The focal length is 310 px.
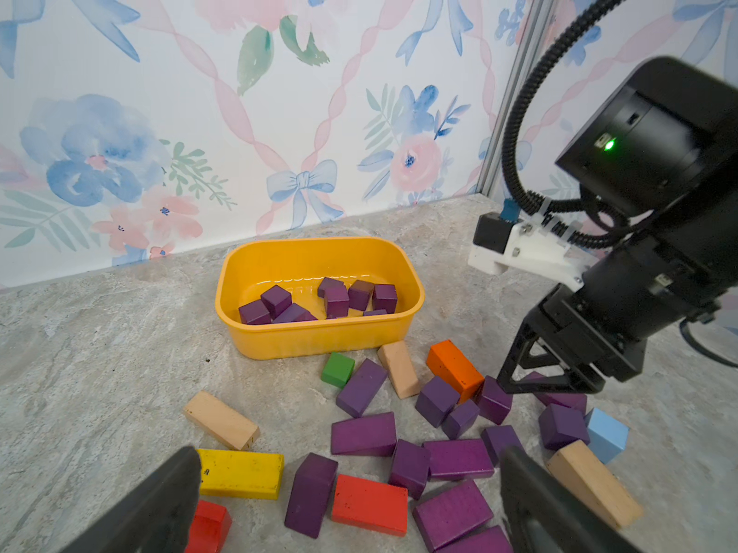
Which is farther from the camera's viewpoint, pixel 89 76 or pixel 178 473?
pixel 89 76

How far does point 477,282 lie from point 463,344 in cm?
14.0

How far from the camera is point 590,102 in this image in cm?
63.3

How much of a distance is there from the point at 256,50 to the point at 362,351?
0.43 metres

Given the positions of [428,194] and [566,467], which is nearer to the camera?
[566,467]

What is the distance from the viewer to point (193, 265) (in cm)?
47.4

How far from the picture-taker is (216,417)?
0.939 ft

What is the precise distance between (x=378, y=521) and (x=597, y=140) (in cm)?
28.9

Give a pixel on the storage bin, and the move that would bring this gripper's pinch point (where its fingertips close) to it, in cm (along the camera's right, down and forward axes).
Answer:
[322,337], offset (-4.8, 1.2, 24.8)

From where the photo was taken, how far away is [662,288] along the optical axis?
0.650 ft

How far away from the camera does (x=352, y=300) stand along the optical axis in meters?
0.43

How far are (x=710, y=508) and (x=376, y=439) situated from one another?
0.31 meters

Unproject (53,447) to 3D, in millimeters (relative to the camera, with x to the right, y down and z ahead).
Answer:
(-286, 145, 261)

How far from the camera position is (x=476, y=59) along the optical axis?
25.75 inches

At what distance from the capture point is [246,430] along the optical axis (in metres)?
0.28

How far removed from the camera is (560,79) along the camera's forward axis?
2.188 feet

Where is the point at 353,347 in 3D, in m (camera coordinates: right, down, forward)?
(-0.020, 0.080, 0.371)

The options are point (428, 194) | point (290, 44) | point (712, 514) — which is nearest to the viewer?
point (712, 514)
